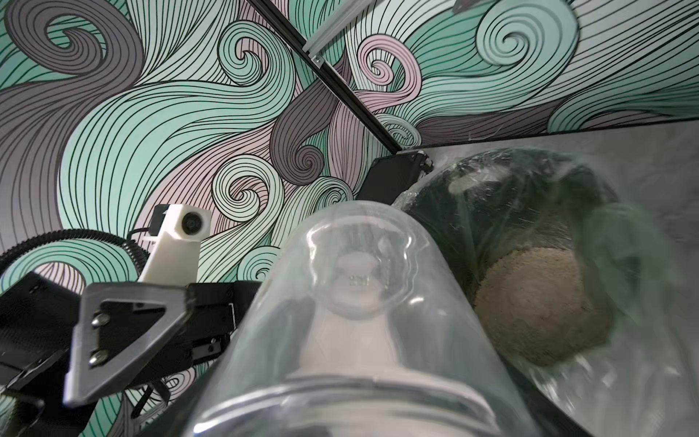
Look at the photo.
Question: the depth at the spot at (71, 378)? A rough figure will do.
Answer: 14 cm

Question: Compute the depth of the spot at (497, 153) in camera coordinates. A rough figure will do.
Answer: 24 cm

Question: Which one is closer to the lens, the spot at (531, 278) or the spot at (631, 379), in this image?
Answer: the spot at (631, 379)

Question: Nearer to camera: the spot at (529, 276), or the spot at (166, 190)?
Answer: the spot at (529, 276)

Question: How far off is the spot at (568, 293) from whoever took this picture? A rough figure will do.
Answer: 30 cm

